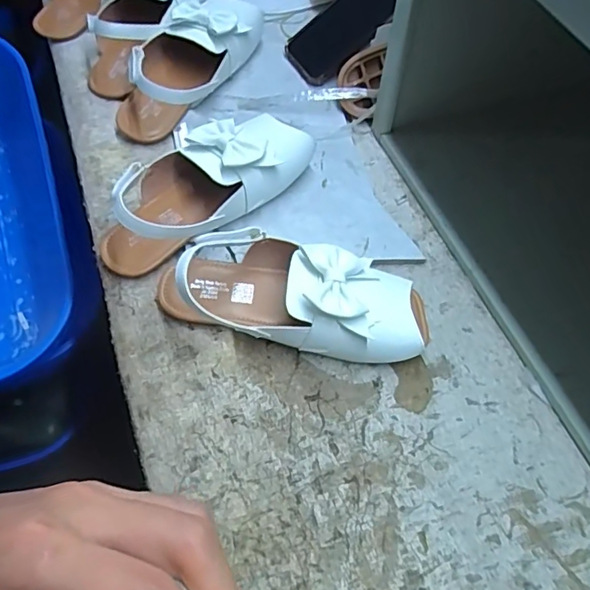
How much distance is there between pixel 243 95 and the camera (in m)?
0.564

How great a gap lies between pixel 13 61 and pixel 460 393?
82.6 cm

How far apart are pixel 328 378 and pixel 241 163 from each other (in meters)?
0.191

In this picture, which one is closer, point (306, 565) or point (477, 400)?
point (306, 565)

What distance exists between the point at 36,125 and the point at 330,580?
2.791 ft

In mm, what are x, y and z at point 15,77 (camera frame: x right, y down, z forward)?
(-446, -347, 832)

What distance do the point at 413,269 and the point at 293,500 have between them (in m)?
0.223

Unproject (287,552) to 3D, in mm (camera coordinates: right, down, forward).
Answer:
(-5, 170, 345)

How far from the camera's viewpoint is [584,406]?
1.289 feet

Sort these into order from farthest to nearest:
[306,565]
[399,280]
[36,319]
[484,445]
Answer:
[36,319] → [399,280] → [484,445] → [306,565]

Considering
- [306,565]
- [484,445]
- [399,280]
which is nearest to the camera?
[306,565]

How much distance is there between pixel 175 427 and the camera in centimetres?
38.4

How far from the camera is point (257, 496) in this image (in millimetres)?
362

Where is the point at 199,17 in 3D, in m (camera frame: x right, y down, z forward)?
(-0.095, -0.278, 0.524)

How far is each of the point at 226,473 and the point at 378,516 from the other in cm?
11.0

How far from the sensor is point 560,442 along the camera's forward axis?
1.286ft

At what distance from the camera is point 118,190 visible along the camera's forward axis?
0.406 meters

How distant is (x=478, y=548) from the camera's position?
0.352 metres

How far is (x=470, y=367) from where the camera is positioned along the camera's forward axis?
1.380 feet

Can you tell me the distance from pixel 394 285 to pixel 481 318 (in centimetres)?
8.5

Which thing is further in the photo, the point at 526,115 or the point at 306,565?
the point at 526,115

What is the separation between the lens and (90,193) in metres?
0.490

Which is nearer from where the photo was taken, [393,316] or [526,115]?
[393,316]
